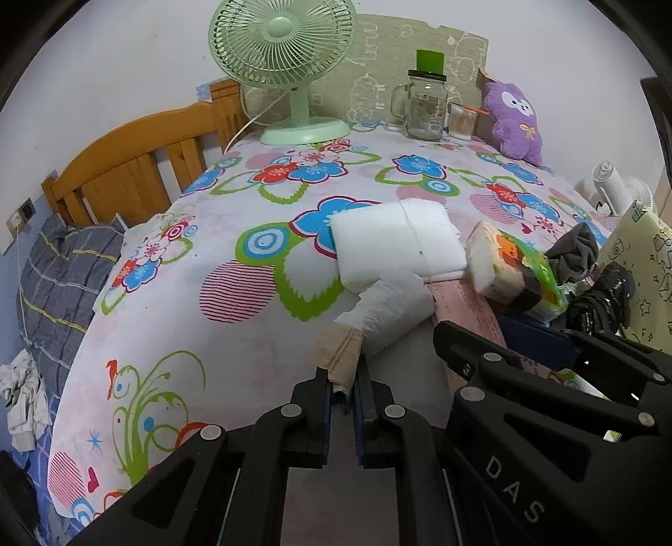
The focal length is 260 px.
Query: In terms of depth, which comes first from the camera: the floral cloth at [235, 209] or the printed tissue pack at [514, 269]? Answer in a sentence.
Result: It looks like the printed tissue pack is nearer.
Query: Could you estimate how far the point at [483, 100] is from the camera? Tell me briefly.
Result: Looks like 0.419 metres.
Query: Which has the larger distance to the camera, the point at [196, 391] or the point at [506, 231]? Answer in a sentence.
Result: The point at [506, 231] is more distant.
